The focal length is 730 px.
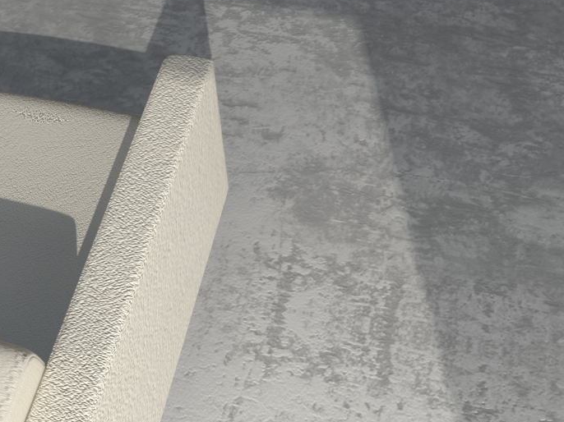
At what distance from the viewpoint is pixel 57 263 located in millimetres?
1336

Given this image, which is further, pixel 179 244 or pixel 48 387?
pixel 179 244

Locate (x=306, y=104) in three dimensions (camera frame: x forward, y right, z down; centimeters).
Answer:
(200, 7, -29)

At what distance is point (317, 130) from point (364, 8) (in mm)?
472

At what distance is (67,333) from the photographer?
1.05 m

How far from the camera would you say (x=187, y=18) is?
2.16 meters

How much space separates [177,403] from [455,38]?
129 centimetres

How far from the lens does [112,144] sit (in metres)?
1.47

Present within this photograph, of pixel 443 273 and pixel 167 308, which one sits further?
pixel 443 273

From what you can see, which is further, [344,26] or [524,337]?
[344,26]

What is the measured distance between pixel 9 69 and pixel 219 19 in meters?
0.61

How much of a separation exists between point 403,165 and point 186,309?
0.74m

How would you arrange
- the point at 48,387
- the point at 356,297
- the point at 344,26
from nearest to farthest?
the point at 48,387 < the point at 356,297 < the point at 344,26

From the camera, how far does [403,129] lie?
196 centimetres

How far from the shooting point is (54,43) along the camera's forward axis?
2113 millimetres

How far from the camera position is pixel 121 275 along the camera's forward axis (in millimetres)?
1092

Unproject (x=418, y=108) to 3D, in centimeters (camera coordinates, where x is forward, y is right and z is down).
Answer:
(199, 37, -28)

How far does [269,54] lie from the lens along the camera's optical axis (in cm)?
209

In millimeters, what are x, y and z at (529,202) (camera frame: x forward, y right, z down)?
(1842, 625, -22)

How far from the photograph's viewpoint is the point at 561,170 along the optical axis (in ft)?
6.20

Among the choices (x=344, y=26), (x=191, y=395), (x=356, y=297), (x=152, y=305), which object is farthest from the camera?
(x=344, y=26)

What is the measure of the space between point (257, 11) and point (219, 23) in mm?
120

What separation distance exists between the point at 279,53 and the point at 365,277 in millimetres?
736
